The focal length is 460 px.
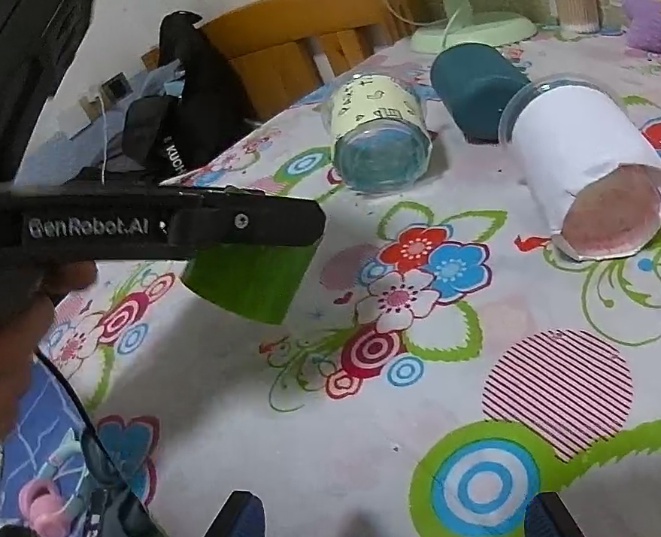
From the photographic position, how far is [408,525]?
139mm

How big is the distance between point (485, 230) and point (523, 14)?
539 millimetres

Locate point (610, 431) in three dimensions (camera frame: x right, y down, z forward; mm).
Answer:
(100, 54, 135)

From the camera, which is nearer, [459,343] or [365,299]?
[459,343]

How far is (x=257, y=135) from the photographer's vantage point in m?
0.508

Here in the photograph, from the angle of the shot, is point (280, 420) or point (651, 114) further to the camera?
point (651, 114)

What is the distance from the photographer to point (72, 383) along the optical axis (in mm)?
293

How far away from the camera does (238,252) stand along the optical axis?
0.182 metres

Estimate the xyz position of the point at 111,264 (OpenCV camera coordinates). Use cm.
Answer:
(-21.0, -1.4, 41.3)

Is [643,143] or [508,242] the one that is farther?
[508,242]

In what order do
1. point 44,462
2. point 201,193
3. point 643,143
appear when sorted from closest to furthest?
point 201,193 → point 643,143 → point 44,462

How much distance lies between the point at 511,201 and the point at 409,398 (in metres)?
0.140

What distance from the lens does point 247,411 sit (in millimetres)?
209

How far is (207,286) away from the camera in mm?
185

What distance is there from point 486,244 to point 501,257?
0.046ft

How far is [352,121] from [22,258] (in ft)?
0.690

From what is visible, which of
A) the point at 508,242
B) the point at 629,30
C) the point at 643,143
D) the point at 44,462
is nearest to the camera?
the point at 643,143

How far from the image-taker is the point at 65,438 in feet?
2.459

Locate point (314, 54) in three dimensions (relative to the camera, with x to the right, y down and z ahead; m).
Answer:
(-0.046, -0.463, 0.921)

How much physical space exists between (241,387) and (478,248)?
140mm

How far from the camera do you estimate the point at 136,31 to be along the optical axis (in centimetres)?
126.0

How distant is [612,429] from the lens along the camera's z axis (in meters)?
0.136

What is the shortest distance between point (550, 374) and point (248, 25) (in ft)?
3.287
